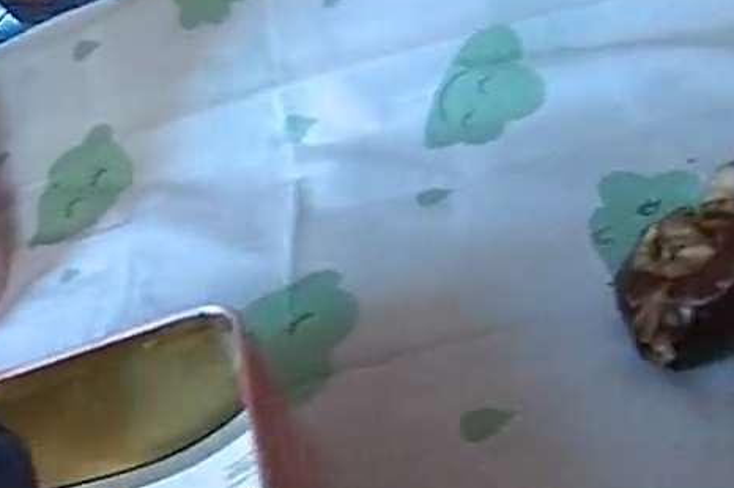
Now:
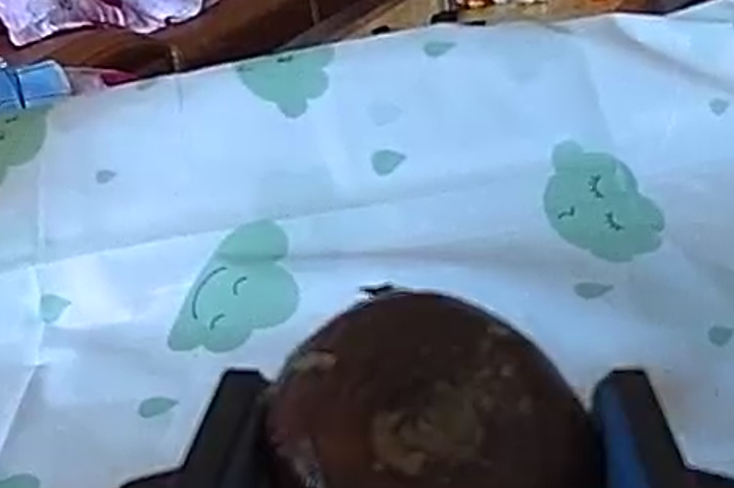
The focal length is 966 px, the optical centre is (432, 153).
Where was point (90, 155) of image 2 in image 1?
out of view
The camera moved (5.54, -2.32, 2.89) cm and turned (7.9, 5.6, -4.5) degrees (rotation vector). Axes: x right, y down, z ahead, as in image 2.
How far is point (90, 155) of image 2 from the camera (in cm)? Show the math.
Match in image 1: out of view, so can't triangulate
Depth ~ 39.3 cm
